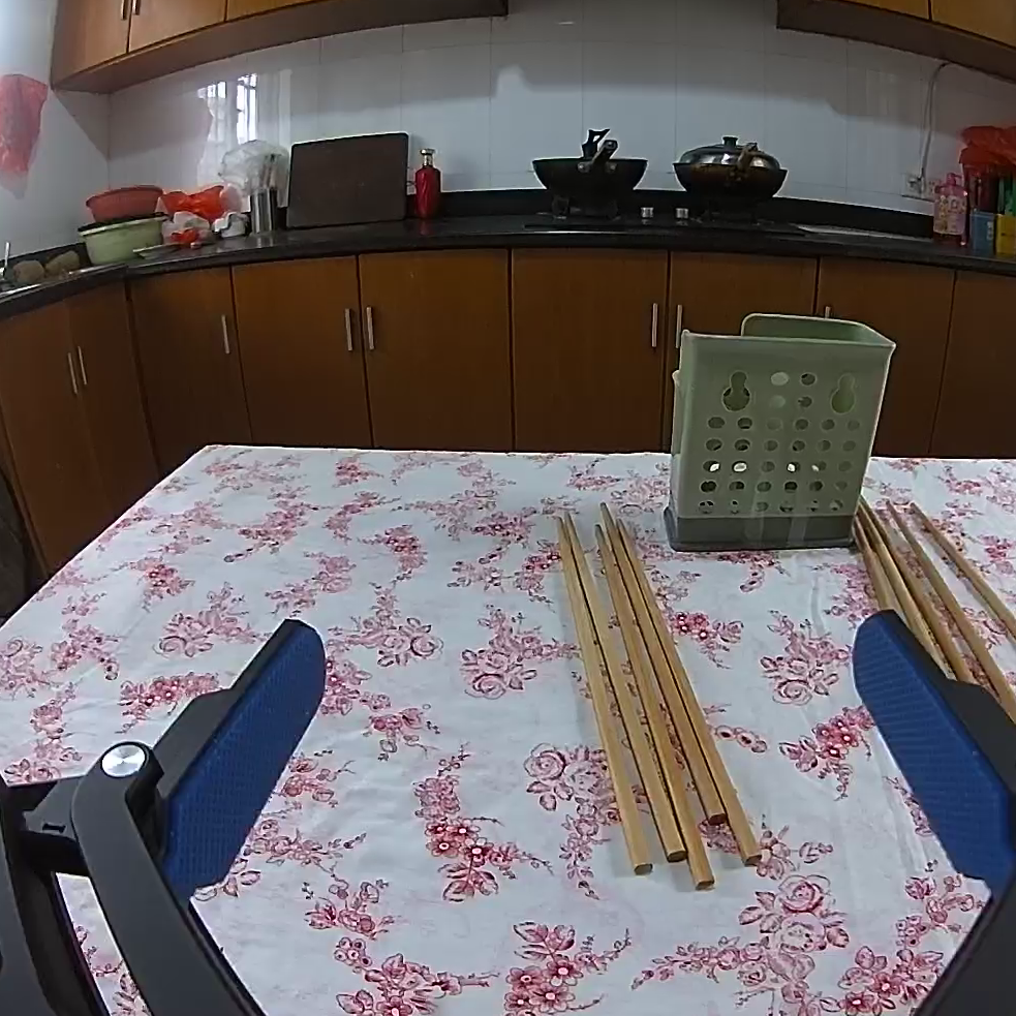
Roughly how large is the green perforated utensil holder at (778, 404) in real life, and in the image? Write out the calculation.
Actual span ≈ 15.6 cm
Edge pixels: (773, 548), (787, 315)
Span in the image = √((787 - 773)² + (548 - 315)²) = 233 px
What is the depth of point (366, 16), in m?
1.565
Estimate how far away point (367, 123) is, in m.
1.833
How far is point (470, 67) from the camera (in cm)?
177.9
